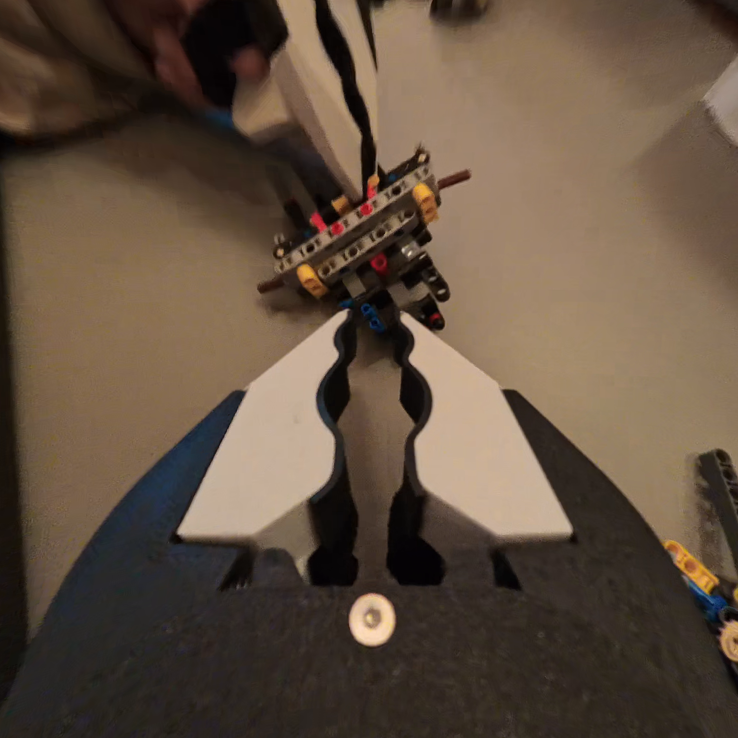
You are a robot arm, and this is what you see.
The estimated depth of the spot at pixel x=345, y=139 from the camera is 16.6 cm.
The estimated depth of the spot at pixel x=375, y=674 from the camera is 4.6 cm.
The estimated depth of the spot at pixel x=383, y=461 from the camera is 17.8 cm.
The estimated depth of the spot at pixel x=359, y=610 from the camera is 5.3 cm.
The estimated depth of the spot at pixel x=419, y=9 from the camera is 28.2 cm.
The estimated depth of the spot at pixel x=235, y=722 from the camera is 4.3 cm.
